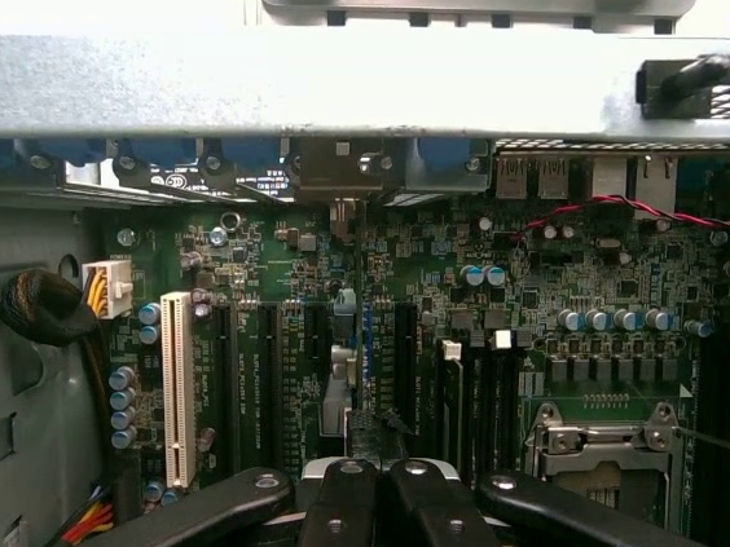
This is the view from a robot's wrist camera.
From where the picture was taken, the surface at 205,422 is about 23 cm away.
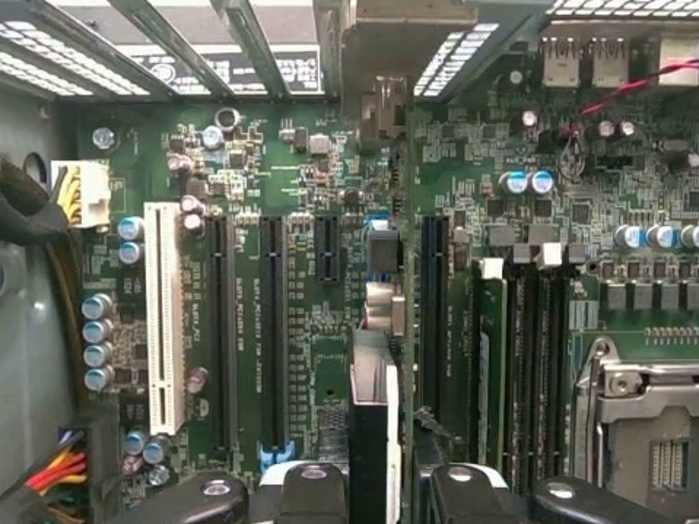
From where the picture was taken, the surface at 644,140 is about 22 cm away.
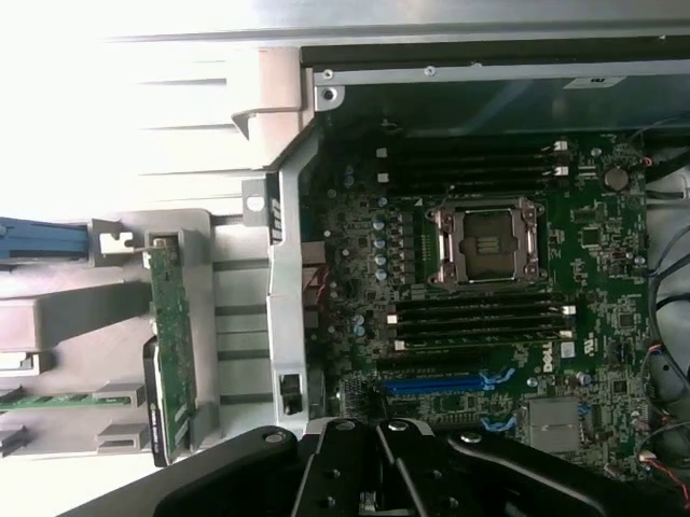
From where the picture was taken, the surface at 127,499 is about 8 cm away.
